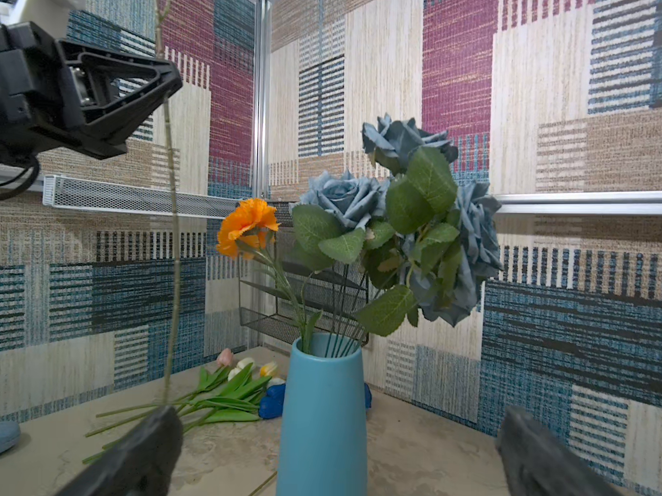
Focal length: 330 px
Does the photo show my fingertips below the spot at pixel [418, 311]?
yes
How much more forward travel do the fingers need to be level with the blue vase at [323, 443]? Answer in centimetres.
12.6 cm
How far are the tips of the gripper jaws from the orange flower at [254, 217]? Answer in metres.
0.306 m
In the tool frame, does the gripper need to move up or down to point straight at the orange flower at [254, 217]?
down
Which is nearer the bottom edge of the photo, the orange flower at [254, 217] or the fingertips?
the fingertips
